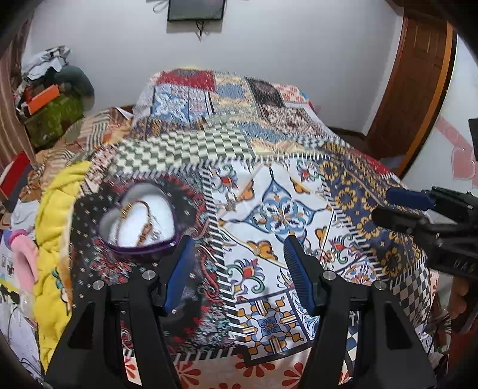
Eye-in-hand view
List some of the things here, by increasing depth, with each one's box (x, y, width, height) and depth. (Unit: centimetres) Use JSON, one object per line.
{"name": "purple heart-shaped box", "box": [98, 181, 82, 81], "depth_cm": 17.1}
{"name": "beaded bracelet", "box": [115, 200, 38, 47], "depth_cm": 18.9}

